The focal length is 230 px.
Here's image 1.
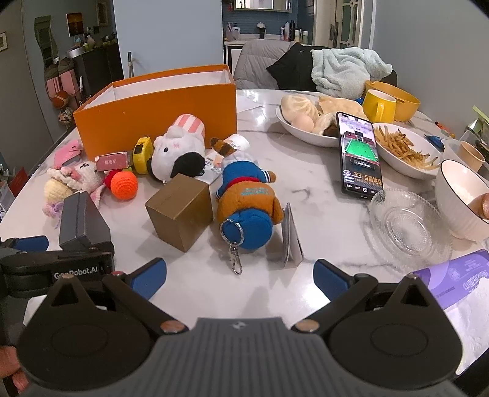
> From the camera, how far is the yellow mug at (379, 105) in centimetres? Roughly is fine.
42
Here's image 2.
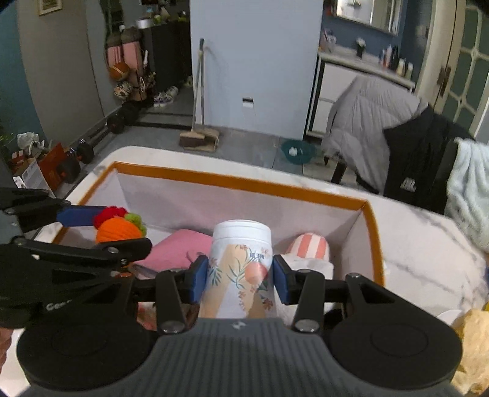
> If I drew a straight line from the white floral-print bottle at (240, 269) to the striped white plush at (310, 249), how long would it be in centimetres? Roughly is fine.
13
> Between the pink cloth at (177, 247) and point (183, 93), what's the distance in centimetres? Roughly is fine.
294
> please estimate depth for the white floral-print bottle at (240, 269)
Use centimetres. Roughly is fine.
12
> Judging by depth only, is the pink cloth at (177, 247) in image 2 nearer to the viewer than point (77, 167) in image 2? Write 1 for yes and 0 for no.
1
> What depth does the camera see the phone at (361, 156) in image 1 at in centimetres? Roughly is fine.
32
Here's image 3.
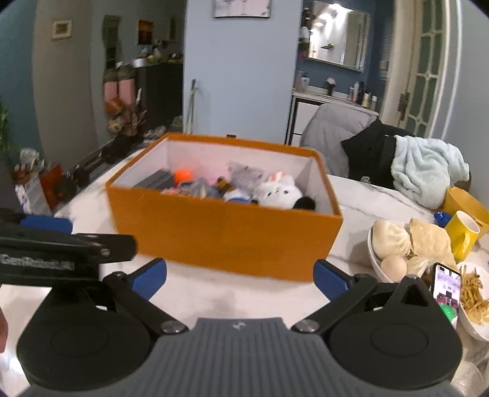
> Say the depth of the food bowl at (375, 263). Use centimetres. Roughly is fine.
28
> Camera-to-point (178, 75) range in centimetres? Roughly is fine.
309
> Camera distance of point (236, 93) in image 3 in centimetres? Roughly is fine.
171
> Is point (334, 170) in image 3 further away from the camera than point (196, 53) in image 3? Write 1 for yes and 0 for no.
0
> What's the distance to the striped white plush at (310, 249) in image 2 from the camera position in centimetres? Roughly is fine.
23
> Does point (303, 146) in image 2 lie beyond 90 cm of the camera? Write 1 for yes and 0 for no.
1
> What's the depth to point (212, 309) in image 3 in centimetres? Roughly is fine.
26
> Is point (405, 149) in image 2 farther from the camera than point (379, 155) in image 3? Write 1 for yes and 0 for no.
0
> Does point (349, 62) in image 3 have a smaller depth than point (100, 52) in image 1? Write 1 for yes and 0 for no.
1
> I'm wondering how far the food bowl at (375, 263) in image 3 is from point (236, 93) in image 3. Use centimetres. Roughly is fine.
176
